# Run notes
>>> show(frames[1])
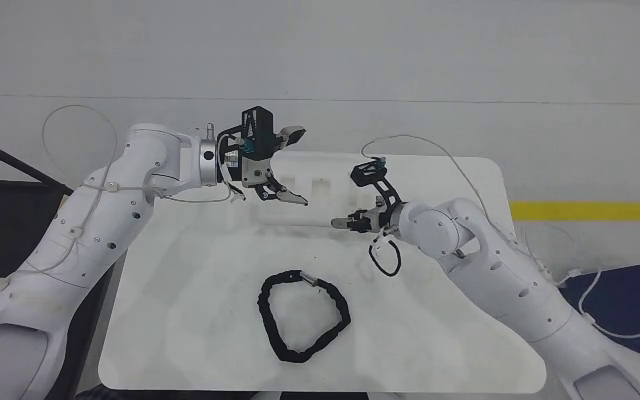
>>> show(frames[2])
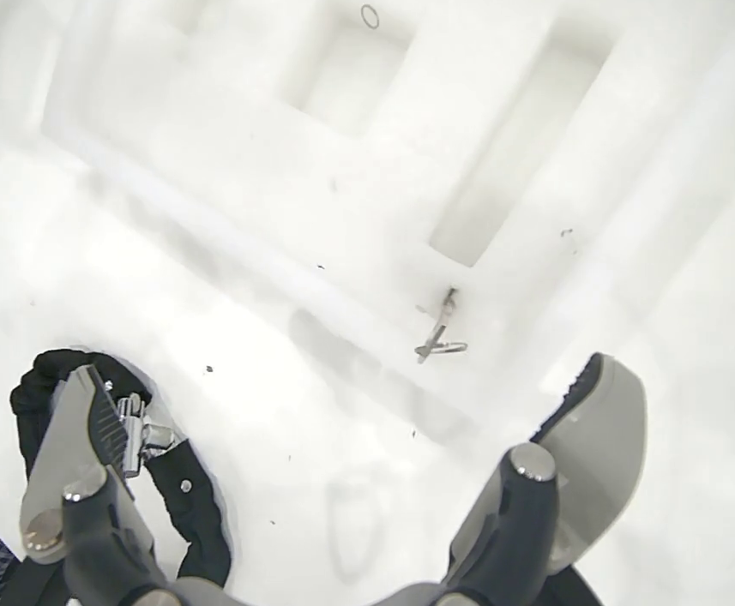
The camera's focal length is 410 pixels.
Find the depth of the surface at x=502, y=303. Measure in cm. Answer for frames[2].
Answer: Approximately 17.1 cm
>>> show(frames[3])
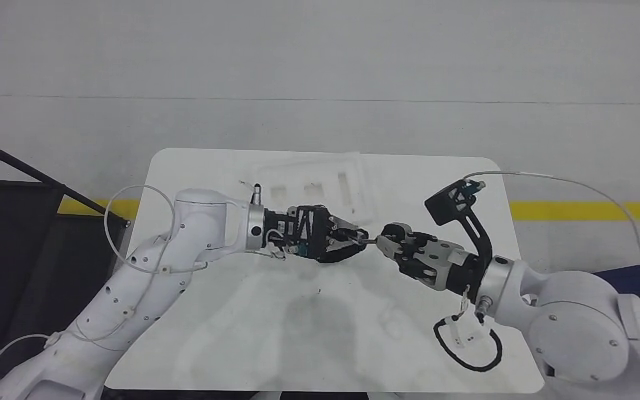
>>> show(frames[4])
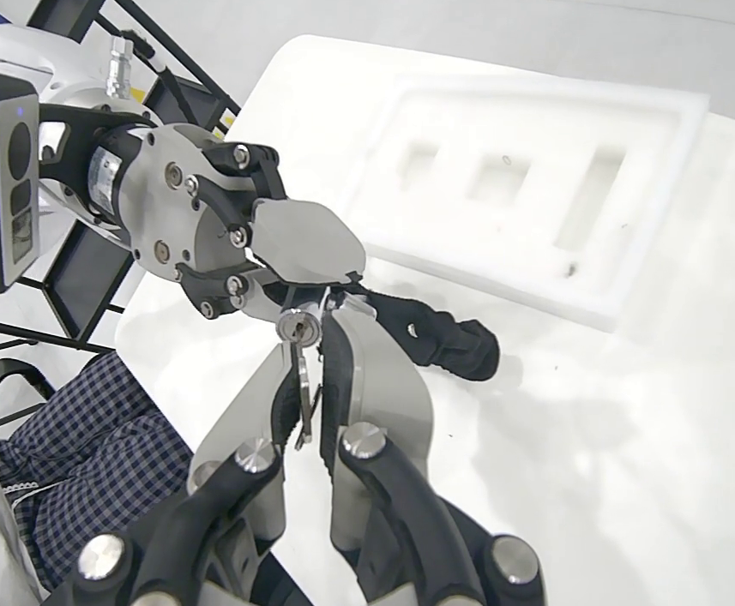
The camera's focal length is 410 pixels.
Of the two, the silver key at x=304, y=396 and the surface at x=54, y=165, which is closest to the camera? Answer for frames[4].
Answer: The silver key at x=304, y=396
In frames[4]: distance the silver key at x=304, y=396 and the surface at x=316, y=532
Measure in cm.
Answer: Approximately 37.8 cm
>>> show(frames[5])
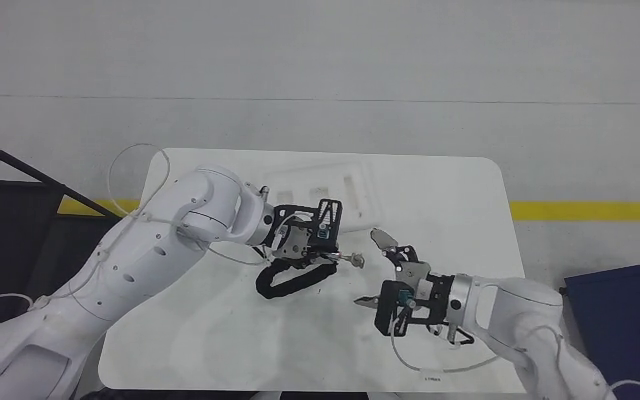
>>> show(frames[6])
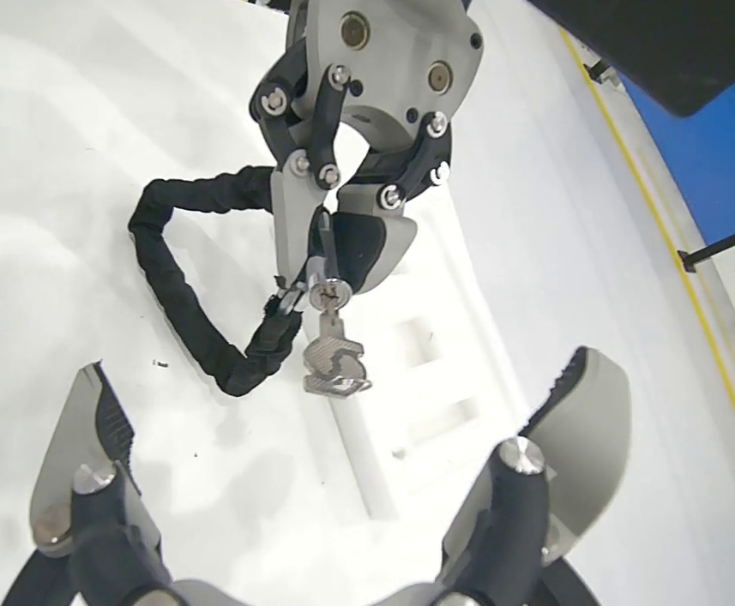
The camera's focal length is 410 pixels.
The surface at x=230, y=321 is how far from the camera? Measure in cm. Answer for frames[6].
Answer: Approximately 35.5 cm
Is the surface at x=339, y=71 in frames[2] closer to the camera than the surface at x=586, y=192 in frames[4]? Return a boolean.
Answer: True
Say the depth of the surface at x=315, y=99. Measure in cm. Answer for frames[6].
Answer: Approximately 15.2 cm
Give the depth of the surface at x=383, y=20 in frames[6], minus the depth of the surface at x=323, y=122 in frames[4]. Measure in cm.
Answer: -42.6 cm
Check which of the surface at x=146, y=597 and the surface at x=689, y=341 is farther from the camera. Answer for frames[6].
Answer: The surface at x=689, y=341
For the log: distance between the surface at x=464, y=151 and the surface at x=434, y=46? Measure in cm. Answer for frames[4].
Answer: Approximately 112.7 cm
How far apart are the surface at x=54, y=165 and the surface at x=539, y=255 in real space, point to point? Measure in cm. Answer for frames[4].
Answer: Approximately 36.2 cm
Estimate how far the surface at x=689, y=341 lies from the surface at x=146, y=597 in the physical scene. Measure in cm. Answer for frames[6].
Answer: Approximately 285.1 cm
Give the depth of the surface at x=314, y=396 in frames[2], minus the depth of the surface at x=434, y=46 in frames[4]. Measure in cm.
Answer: -112.5 cm
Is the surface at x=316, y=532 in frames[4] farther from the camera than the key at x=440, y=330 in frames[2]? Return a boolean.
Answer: True
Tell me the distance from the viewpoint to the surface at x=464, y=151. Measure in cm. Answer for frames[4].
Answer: Approximately 44.4 cm
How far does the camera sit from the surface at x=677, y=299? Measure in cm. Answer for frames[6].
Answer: Approximately 241.4 cm
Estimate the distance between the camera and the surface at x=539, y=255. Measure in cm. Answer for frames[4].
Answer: Approximately 38.2 cm
